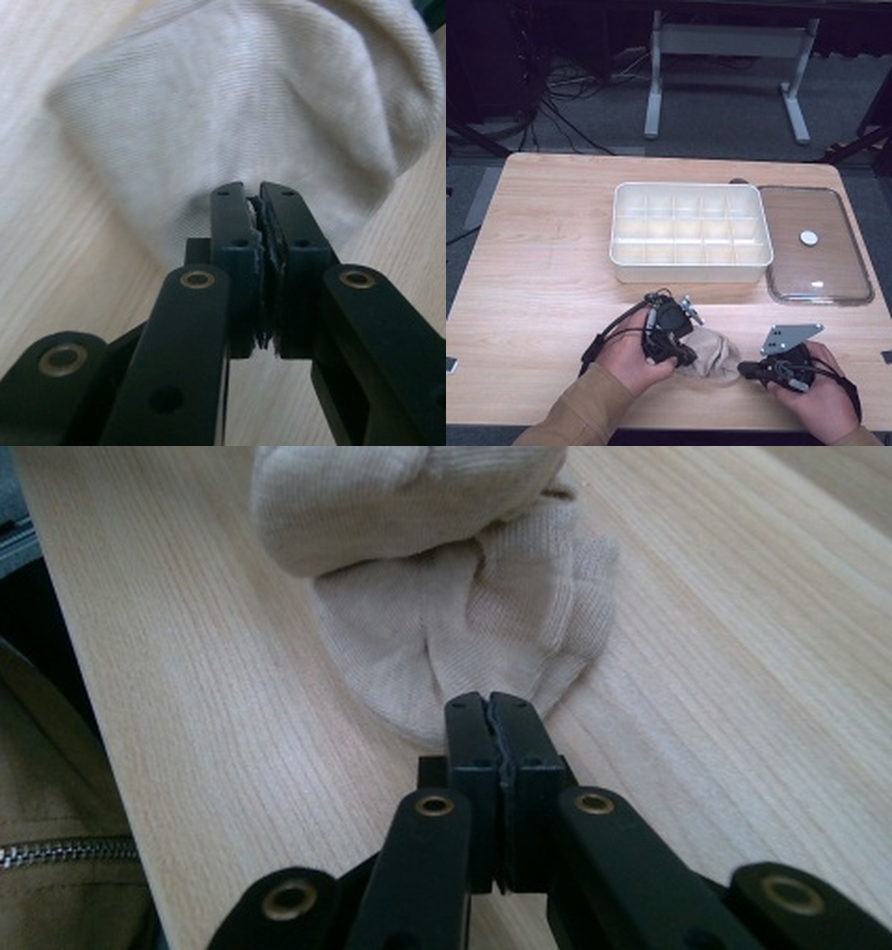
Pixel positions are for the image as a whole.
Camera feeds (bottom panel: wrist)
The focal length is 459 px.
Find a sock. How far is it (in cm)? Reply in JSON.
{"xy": [475, 625], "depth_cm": 10.9}
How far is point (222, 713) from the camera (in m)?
0.125
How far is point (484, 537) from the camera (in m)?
0.108
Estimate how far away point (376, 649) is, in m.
0.112
